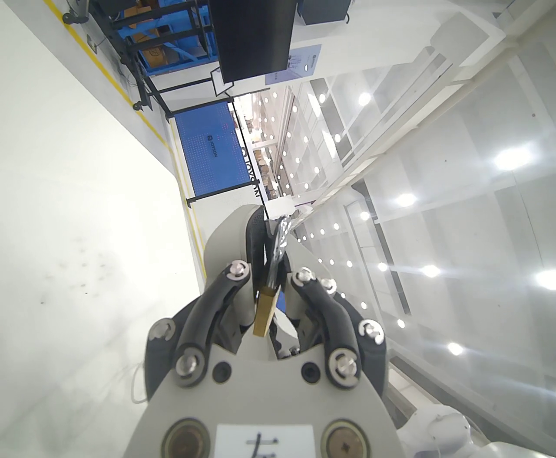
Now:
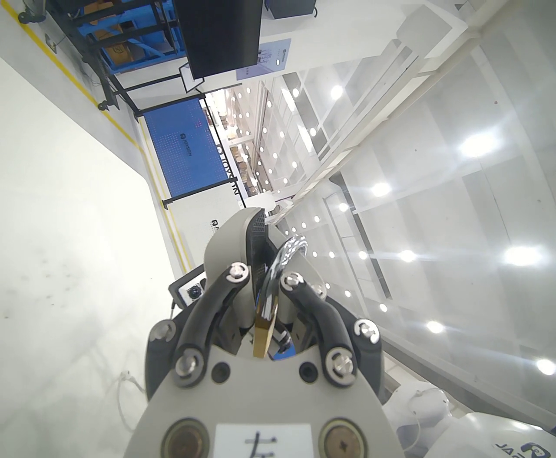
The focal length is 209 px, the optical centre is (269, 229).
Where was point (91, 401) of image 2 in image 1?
[114, 391]
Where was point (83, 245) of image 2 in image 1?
[117, 237]
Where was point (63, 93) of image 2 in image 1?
[101, 92]
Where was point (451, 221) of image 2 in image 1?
[480, 238]
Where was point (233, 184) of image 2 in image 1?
[255, 186]
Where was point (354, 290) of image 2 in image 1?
[371, 302]
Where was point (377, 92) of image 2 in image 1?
[407, 99]
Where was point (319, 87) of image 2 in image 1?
[347, 94]
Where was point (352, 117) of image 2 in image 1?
[379, 124]
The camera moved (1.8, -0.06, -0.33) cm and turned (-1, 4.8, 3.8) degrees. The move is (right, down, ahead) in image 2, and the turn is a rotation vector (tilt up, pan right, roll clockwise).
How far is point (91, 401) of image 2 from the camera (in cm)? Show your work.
Same point in image 1: (114, 391)
Lens distortion: too large to triangulate
Depth ≈ 22.2 cm
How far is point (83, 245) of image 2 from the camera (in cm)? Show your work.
Same point in image 1: (117, 237)
Lens distortion: too large to triangulate
Depth ≈ 29.6 cm
